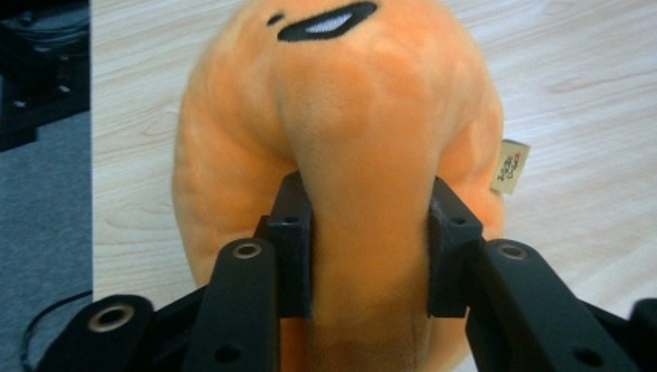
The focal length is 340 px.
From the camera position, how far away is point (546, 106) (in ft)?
0.624

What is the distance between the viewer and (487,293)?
0.069 m

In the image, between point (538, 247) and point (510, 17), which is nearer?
point (538, 247)

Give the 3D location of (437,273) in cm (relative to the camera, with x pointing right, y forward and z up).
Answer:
(2.6, 8.0, -2.1)

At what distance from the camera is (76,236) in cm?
83.5

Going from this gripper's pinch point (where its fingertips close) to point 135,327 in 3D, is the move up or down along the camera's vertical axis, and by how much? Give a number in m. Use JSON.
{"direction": "down", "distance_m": 0.016}

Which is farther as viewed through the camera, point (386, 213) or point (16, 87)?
point (16, 87)

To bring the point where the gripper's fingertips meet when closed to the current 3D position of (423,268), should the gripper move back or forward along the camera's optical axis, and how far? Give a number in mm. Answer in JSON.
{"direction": "back", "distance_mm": 31}

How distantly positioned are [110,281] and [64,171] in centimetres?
95.5

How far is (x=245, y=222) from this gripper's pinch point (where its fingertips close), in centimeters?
3.8

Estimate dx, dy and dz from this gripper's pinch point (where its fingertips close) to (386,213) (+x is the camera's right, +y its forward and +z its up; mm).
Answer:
(4, -34, 1)

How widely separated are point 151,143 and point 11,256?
0.950 m

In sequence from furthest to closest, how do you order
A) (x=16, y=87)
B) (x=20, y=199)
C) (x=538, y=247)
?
1. (x=16, y=87)
2. (x=20, y=199)
3. (x=538, y=247)

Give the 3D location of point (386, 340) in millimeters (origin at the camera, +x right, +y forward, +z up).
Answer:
(14, 83, -38)

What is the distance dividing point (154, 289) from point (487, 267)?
0.532 ft

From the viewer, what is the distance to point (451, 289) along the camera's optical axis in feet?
0.264

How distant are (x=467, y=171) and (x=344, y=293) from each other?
6.8 cm

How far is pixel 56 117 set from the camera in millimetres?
929

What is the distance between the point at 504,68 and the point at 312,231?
0.182 metres

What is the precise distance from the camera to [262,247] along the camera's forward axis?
0.246 feet

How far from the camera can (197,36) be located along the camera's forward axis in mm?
237

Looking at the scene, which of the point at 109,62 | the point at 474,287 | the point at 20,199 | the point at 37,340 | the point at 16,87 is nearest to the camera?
the point at 474,287

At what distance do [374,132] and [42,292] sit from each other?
1029 mm

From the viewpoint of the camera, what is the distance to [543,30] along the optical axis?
211 mm

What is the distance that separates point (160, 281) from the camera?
0.172 meters

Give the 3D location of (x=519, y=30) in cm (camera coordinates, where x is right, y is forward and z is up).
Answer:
(12.2, 21.3, 10.0)

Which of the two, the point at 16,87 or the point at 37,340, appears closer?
the point at 37,340
